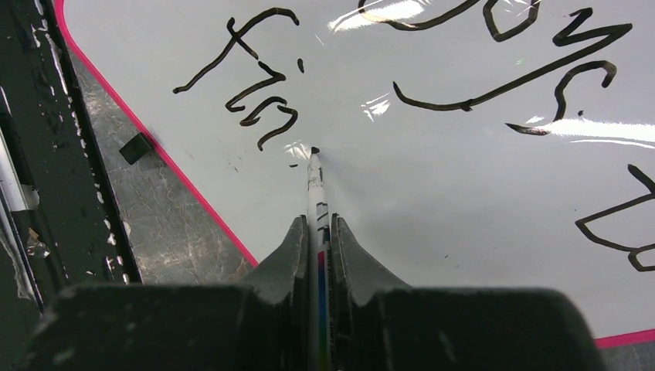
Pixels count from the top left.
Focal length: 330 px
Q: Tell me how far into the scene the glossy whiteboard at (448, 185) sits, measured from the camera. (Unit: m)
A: Approx. 0.172 m
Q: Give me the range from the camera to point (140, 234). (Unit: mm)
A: Approx. 258 mm
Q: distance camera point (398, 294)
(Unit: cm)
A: Approx. 3.4 cm
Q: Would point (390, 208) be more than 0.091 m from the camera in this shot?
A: Yes
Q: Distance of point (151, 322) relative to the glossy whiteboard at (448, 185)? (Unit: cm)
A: Approx. 16.2 cm
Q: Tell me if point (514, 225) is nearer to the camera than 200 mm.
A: Yes
